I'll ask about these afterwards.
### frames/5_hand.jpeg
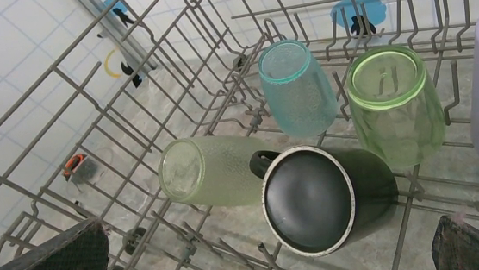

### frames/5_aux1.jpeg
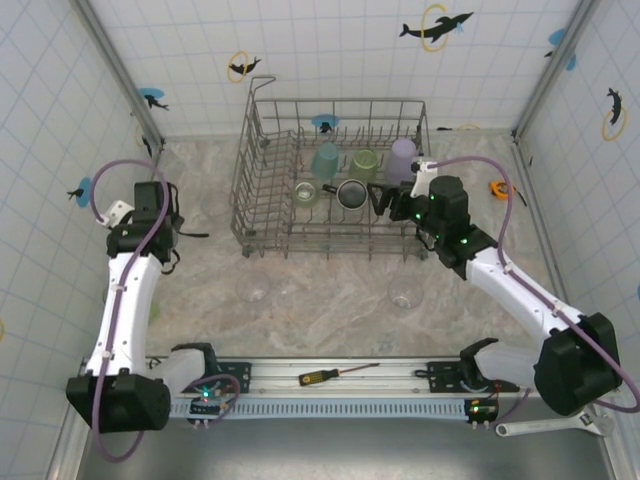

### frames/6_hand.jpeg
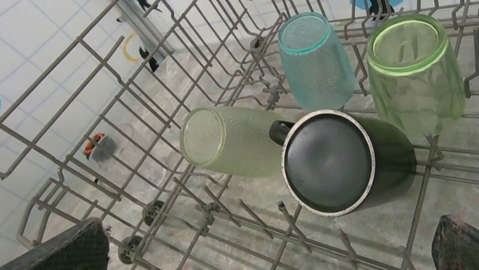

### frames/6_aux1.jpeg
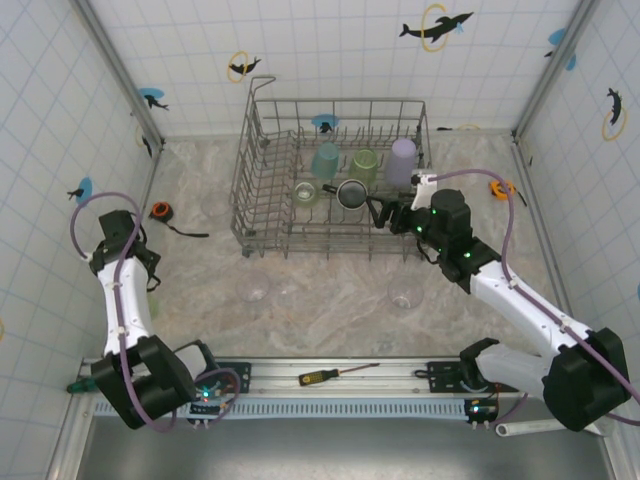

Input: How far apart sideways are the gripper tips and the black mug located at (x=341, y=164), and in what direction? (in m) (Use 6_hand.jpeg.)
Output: right by 0.053
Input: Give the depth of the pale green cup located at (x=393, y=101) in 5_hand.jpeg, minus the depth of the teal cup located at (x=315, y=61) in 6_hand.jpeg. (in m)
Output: -0.072
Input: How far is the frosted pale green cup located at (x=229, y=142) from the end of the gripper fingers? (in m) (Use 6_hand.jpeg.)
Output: 0.214
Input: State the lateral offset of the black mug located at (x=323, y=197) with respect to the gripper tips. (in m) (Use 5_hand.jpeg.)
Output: right by 0.040
